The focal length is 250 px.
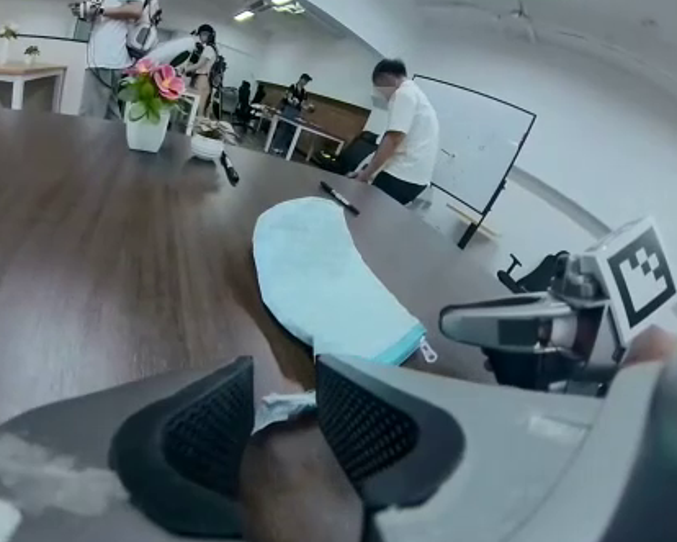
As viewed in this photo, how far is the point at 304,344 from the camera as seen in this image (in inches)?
7.25

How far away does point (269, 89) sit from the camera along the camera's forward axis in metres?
4.190

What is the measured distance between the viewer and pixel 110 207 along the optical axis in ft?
0.556

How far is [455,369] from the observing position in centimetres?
25.2

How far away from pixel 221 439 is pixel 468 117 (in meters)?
2.399

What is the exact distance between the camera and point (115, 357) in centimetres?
9.9

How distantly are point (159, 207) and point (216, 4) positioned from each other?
19.153 ft

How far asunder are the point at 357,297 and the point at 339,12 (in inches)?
129.45

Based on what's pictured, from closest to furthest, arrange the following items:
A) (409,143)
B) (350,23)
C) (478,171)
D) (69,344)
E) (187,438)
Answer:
(187,438) → (69,344) → (409,143) → (478,171) → (350,23)

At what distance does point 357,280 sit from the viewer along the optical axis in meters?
0.249

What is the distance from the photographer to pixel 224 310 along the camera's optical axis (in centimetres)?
16.7

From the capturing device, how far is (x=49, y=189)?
0.132 m

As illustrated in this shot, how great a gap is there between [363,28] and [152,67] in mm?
3283

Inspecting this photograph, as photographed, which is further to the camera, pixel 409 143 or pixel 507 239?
pixel 507 239

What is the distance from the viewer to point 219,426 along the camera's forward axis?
0.080 meters

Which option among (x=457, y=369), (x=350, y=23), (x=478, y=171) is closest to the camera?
(x=457, y=369)

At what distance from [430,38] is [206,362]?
13.695 feet

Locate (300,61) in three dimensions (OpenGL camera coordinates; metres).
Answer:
(-0.558, 4.128, -3.814)

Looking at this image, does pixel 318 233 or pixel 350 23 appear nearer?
pixel 318 233

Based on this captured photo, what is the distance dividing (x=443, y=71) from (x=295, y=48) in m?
3.300

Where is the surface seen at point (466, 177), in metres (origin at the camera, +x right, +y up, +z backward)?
(1.051, 0.702, -1.857)

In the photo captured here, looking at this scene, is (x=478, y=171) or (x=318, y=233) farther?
(x=478, y=171)

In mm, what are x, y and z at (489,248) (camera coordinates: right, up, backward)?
(1681, 208, -2653)
